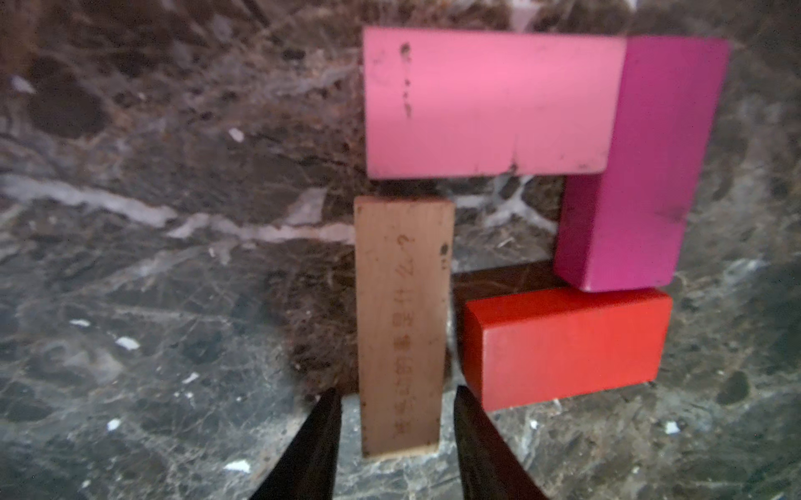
Relative to the gripper, how far over to the left or right is the red block at (557, 342)?
A: right 1.9 inches
B: left 1.9 inches
A
The pink block at (479, 103): offset from the fingertips, in the hand frame?
A: right 0.8 inches, down 3.4 inches, forward 0.3 inches
B: right 0.8 inches, up 3.4 inches, forward 0.3 inches
B
In image space from the wrist cam, does the gripper go up or down toward the red block at (557, 342)?
A: down
B: up
B
